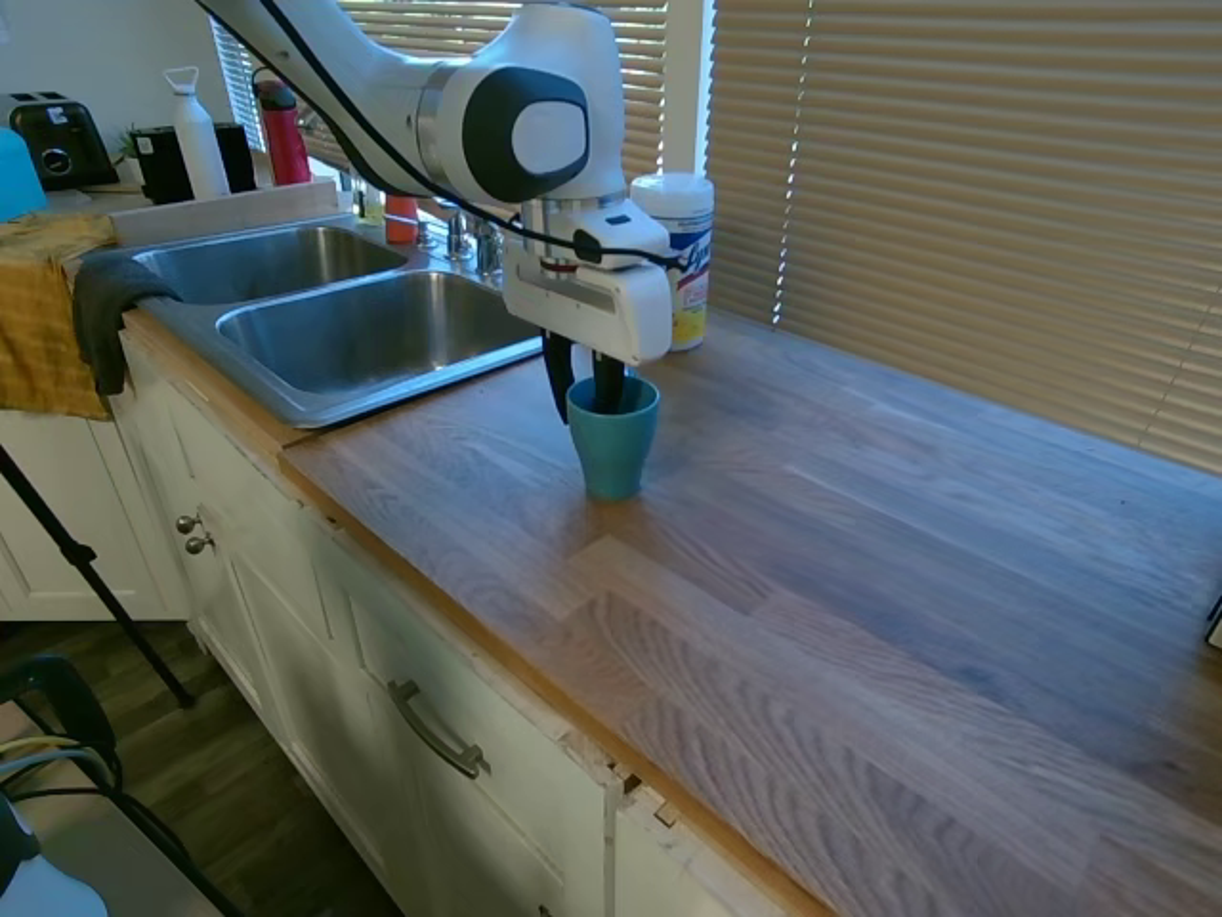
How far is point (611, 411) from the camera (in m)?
0.670
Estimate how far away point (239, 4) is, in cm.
42.7
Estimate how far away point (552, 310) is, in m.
0.660
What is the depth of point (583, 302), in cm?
62.1
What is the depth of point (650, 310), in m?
0.575
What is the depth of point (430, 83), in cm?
48.9
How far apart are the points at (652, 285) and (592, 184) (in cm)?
8.8
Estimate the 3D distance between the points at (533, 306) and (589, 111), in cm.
19.9
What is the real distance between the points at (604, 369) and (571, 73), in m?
0.228
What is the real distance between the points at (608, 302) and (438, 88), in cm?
19.5
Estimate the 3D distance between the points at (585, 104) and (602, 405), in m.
0.247
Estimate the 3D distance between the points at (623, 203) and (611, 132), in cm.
5.4
